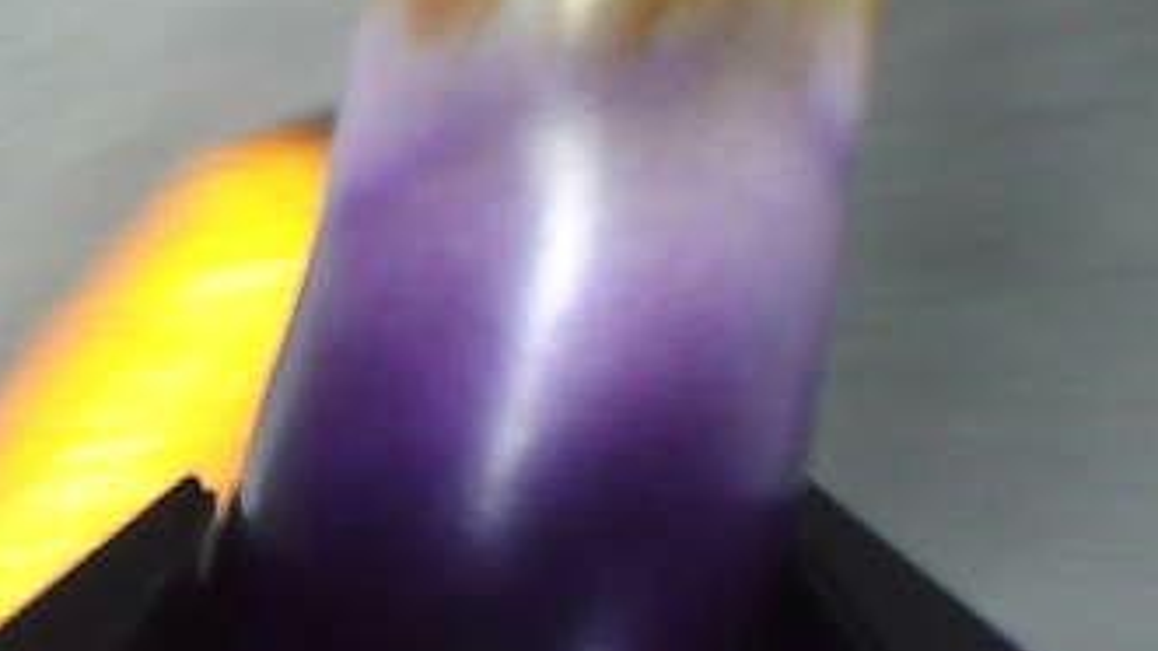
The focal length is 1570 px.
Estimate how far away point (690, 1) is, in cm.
9.3
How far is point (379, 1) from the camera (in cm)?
10.3
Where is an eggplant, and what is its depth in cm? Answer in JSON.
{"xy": [551, 362], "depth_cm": 9.0}
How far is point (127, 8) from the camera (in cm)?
31.6
